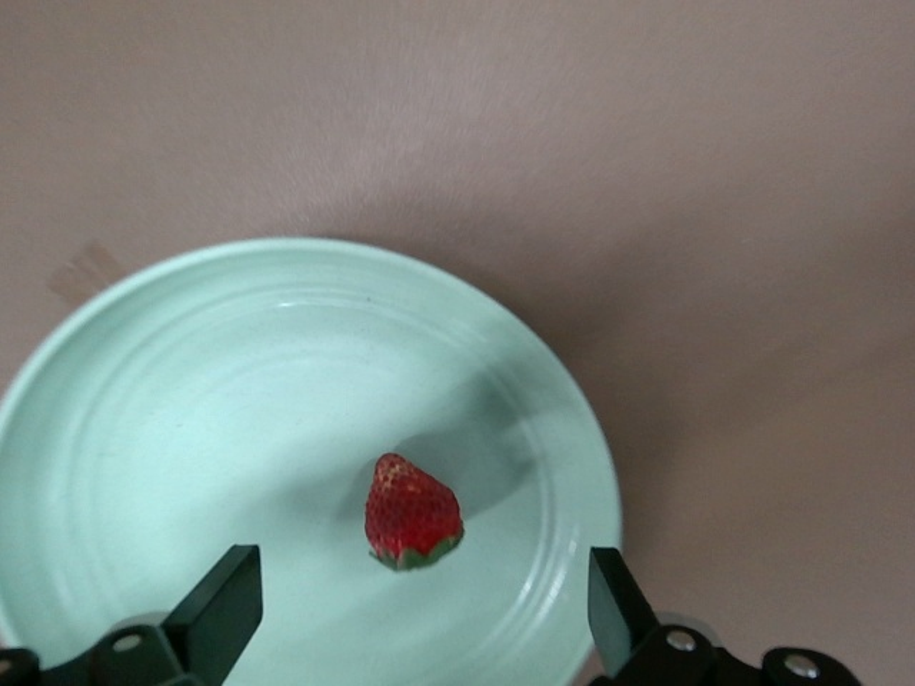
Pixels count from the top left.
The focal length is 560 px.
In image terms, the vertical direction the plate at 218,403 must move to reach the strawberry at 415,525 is down.
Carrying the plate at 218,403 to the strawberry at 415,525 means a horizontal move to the right in the frame.
